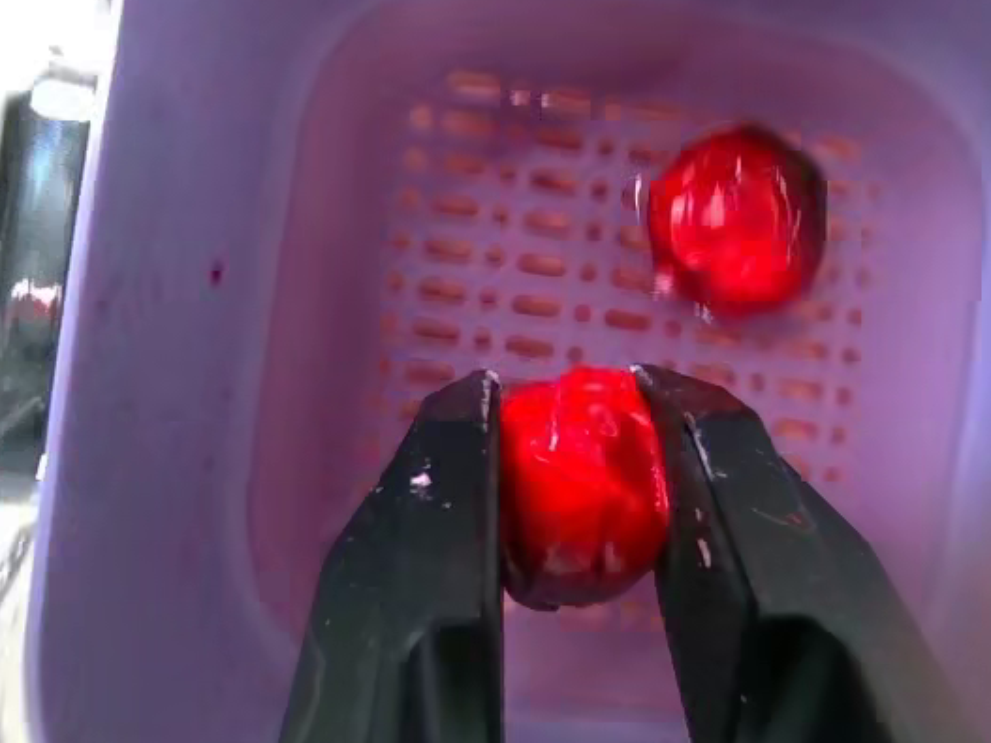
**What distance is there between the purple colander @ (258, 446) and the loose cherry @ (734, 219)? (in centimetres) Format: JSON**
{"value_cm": 9.7}

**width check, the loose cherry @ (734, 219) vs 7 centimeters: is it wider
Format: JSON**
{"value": false}

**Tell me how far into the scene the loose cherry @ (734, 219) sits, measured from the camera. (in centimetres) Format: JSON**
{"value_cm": 13.7}

